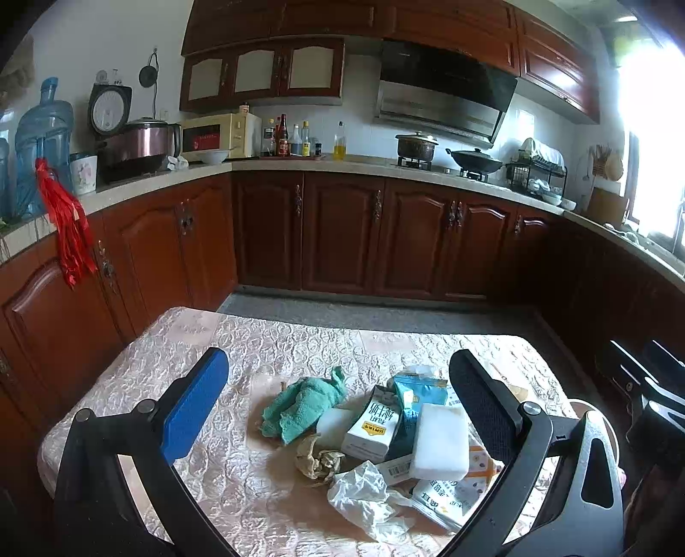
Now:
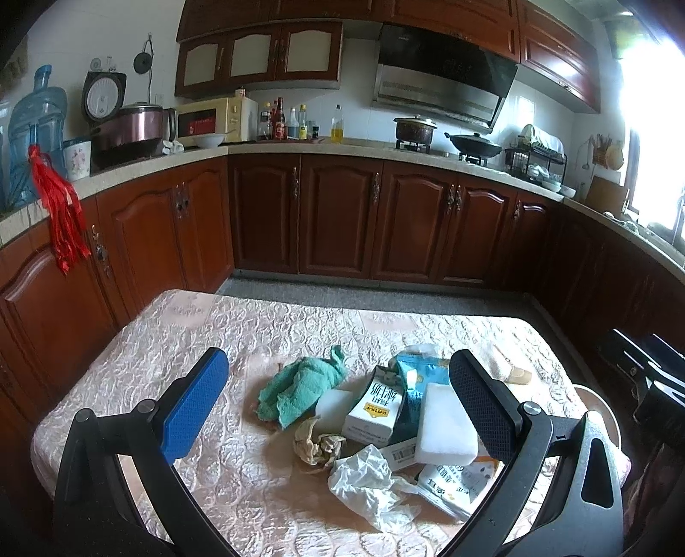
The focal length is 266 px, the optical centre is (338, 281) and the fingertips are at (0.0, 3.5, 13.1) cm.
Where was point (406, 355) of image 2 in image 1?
[403, 376]
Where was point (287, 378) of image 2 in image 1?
[290, 397]
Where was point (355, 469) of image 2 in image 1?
[352, 483]
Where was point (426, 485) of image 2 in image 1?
[420, 499]
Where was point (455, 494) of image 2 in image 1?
[448, 507]
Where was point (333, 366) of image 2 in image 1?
[334, 386]
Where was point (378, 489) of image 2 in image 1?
[374, 501]
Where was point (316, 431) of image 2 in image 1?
[316, 447]
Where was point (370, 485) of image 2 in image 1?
[366, 498]
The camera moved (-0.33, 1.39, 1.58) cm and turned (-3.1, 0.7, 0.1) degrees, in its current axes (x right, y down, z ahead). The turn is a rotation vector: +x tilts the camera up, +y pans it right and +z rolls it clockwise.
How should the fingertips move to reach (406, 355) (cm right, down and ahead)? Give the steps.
Same point in image 1: (403, 376)
Lens distortion: small
Corrected for the turn = (403, 376) rotated by (3.1, -0.7, -0.1) degrees = (399, 360)
Parallax in x = 399 - 406 = -7 px, too small to triangulate
Depth ≈ 30.7 cm
Right of the camera ≈ 8.3 cm
Down from the camera ≈ 9.0 cm
Offset = (right, down, depth) - fingertips = (8.3, 9.0, 30.7) - (0.0, 3.5, 13.1) = (8.3, 5.5, 17.6) cm
Would closing now pinch that exact spot? no
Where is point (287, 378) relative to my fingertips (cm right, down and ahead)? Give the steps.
Same point in image 1: (290, 397)
Lens distortion: small
Corrected for the turn = (290, 397) rotated by (3.1, -0.7, -0.1) degrees = (288, 381)
Parallax in y = 381 - 378 = 3 px, too small to triangulate
Depth ≈ 31.2 cm
Right of the camera ≈ -6.3 cm
Down from the camera ≈ 12.0 cm
Offset = (right, down, depth) - fingertips = (-6.3, 12.0, 31.2) - (0.0, 3.5, 13.1) = (-6.3, 8.5, 18.1) cm
Would closing now pinch that exact spot? no
